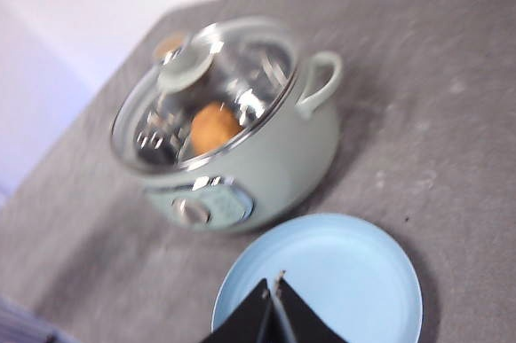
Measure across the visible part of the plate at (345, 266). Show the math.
Real size: about 19.1 cm
Edges: (236, 262), (421, 303)
Apparent size = sqrt((421 - 236)^2 + (303 - 262)^2) = 189 px
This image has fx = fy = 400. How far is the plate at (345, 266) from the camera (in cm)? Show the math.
Distance from the camera = focal length * real size / apparent size = 400 * 19.1 / 189 = 40.4 cm
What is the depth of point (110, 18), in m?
1.113
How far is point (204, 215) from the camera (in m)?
0.413
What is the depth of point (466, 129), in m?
0.424
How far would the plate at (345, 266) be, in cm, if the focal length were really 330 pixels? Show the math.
Distance from the camera = focal length * real size / apparent size = 330 * 19.1 / 189 = 33.3 cm
